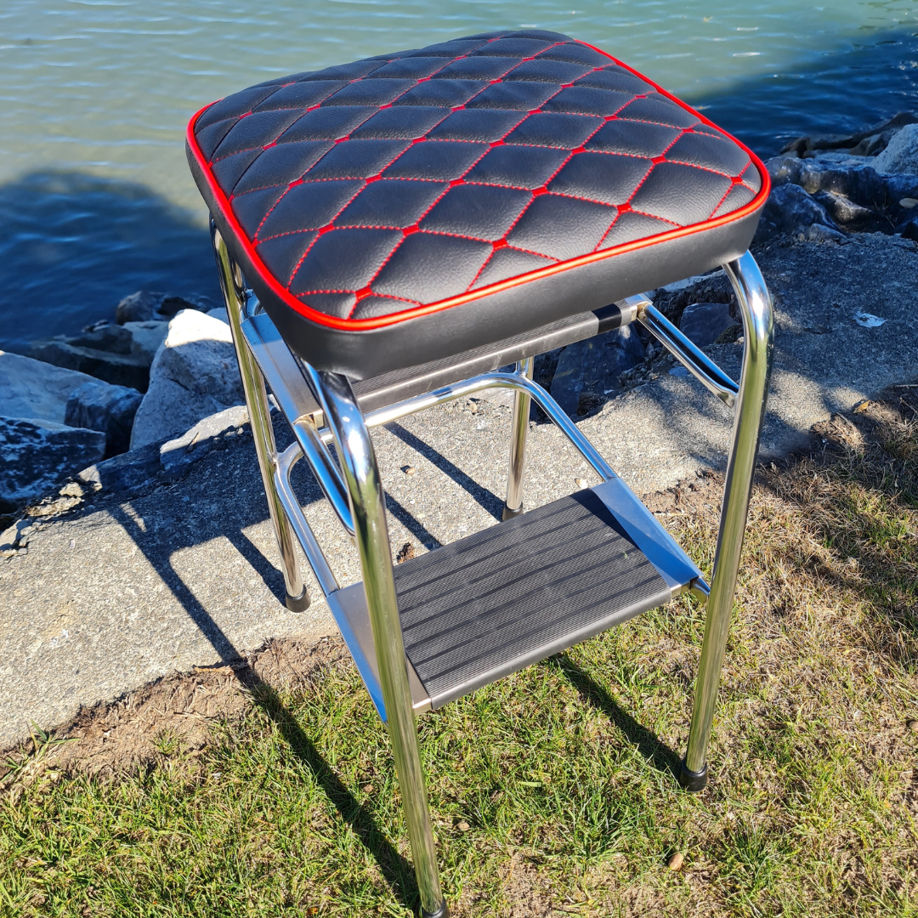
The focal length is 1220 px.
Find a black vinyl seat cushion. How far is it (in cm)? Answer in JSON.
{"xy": [462, 195], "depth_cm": 83.0}
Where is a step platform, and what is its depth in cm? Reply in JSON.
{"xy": [520, 592], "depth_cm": 106.1}
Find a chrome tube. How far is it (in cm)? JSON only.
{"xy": [732, 505], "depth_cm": 94.1}
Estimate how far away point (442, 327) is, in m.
0.79
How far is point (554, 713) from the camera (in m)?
1.21
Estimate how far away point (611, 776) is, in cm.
115.5
